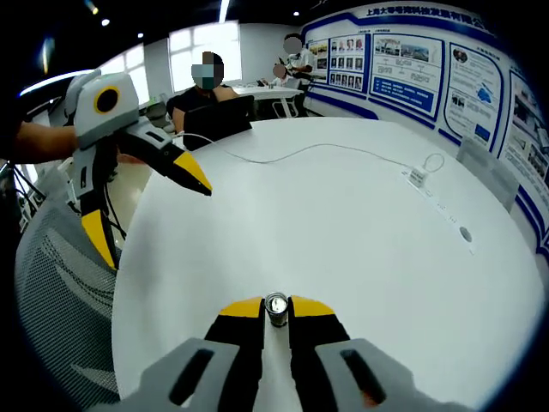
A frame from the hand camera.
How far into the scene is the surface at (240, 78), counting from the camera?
3.332 meters.
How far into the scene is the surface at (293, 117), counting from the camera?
2.155 meters.
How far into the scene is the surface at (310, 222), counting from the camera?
0.246 meters.
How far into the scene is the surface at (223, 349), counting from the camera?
0.050 meters.
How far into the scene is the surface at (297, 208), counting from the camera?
0.268 meters.
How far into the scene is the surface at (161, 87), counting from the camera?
2.771 meters.
